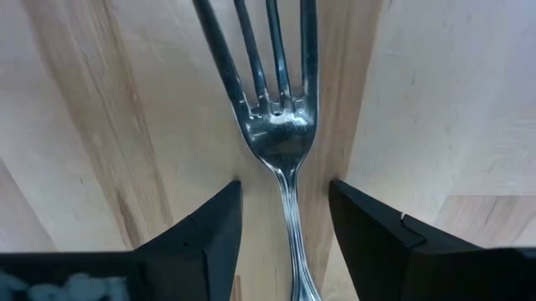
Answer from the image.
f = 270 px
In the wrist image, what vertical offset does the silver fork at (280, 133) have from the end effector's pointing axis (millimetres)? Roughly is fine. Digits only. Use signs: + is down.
-28

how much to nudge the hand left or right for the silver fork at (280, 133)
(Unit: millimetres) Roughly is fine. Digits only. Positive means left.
+6

